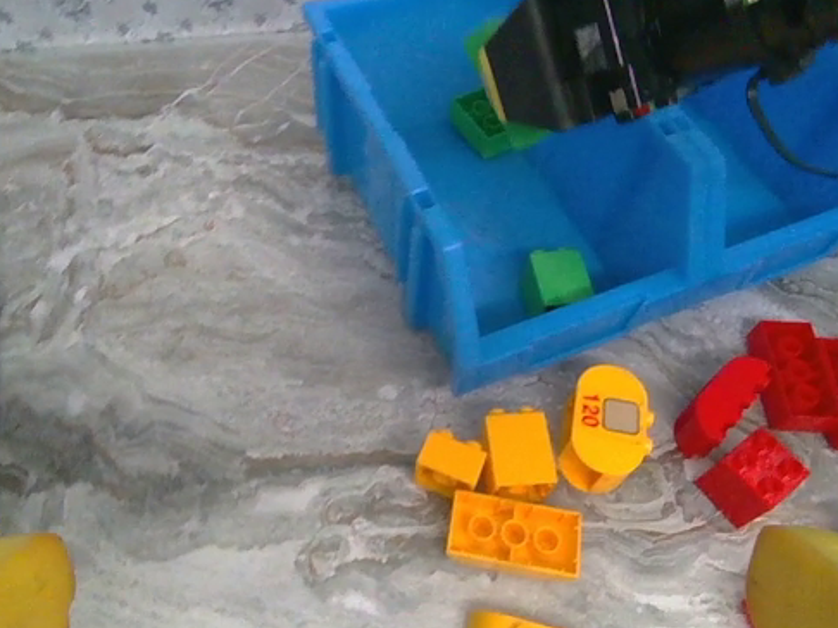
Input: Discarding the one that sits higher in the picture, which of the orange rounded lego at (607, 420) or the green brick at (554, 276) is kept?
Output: the orange rounded lego
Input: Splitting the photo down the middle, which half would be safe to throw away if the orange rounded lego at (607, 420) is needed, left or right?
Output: left
